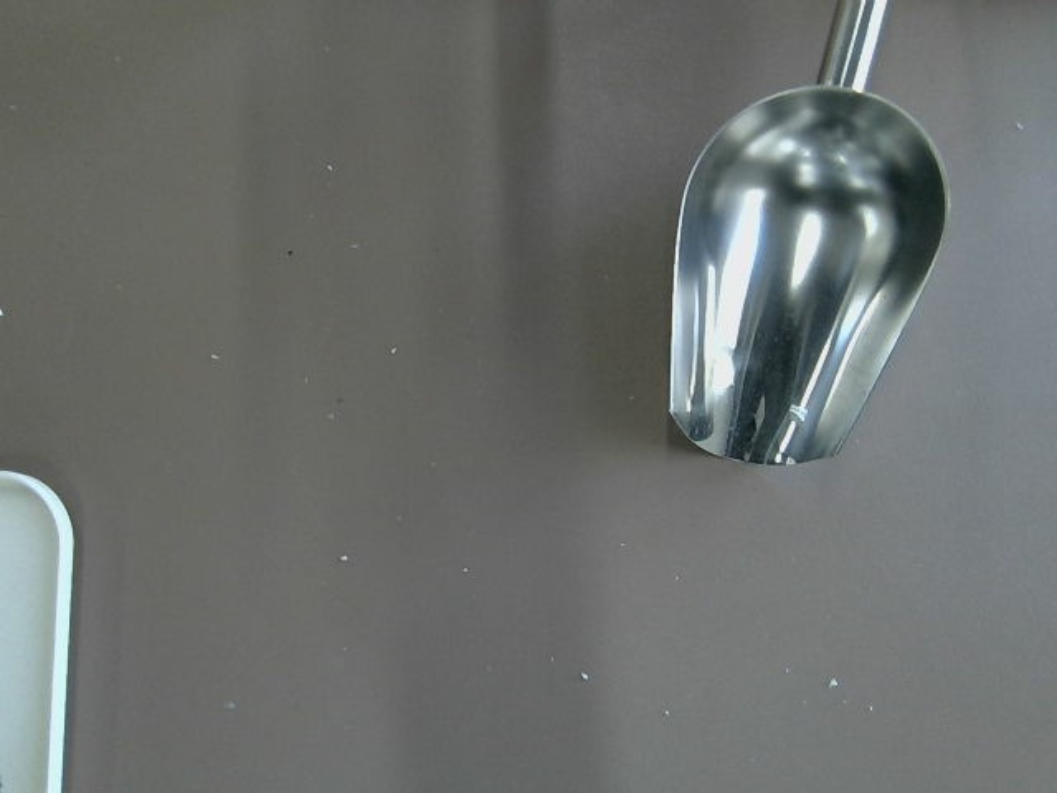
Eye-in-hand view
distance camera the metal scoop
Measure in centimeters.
It's about 30.7 cm away.
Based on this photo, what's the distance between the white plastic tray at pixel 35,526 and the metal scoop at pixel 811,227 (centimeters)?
Looks like 37.3 cm.
